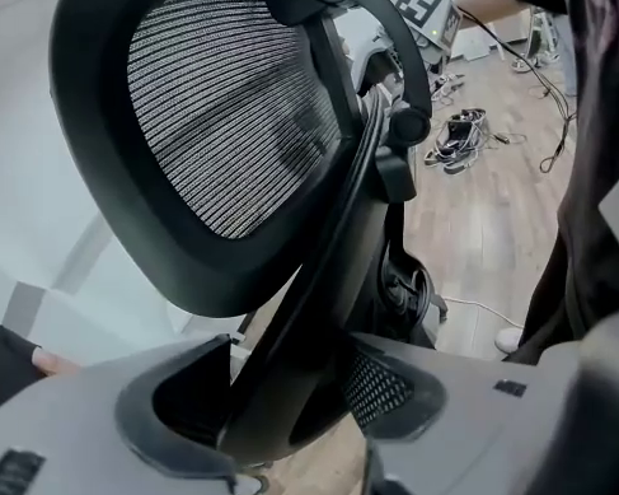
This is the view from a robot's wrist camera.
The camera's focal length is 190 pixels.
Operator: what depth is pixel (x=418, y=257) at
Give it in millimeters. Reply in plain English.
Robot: Along the camera's viewing axis, pixel (x=418, y=257) is 1145 millimeters out.
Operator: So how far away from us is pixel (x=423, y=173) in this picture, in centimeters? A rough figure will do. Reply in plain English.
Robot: In this image, the depth of pixel (x=423, y=173) is roughly 149 centimeters.
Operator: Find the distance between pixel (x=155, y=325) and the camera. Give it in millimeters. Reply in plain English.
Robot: Pixel (x=155, y=325) sits 1132 millimeters from the camera.
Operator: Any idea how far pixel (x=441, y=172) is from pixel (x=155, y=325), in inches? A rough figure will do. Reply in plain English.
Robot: A string stretched from pixel (x=441, y=172) to pixel (x=155, y=325) would measure 100 inches.
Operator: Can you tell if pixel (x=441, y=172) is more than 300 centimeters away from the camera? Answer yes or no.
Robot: No.
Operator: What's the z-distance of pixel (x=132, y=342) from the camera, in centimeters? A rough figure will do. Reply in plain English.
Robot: Looking through the camera, pixel (x=132, y=342) is about 90 centimeters away.
